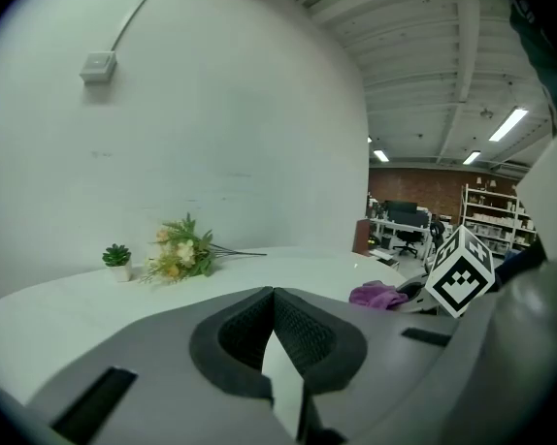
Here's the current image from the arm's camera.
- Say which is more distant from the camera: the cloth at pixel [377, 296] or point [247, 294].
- The cloth at pixel [377, 296].
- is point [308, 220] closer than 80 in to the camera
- Yes.
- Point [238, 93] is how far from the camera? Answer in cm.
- 41.4 cm.
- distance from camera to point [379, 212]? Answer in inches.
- 120.8 in.
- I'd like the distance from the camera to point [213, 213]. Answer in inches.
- 18.0 in.
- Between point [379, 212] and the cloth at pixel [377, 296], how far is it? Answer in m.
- 3.613 m.
